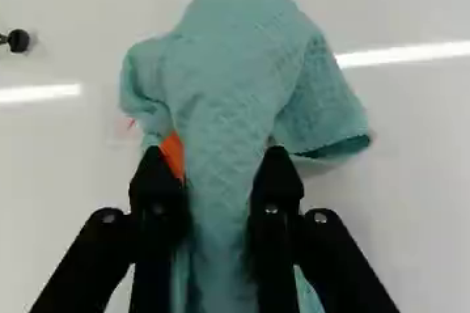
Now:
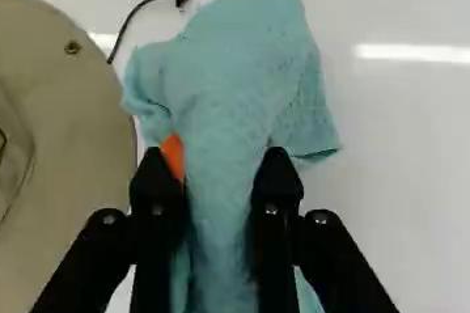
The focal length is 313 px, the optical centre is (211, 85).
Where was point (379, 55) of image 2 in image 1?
hidden
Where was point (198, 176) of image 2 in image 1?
moved
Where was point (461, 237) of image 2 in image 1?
hidden
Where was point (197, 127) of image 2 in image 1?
moved
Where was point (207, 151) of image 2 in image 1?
moved
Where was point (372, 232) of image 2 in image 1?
hidden
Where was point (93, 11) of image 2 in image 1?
out of view
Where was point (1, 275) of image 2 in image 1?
out of view
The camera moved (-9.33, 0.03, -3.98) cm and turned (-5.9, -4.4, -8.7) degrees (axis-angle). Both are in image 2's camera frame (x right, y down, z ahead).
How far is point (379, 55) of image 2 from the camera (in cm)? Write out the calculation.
Match in image 1: hidden, so can't triangulate
Estimated depth ≈ 26.1 cm
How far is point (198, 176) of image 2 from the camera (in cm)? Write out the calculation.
Match in image 1: it moved, so can't triangulate
Estimated depth ≈ 10.5 cm
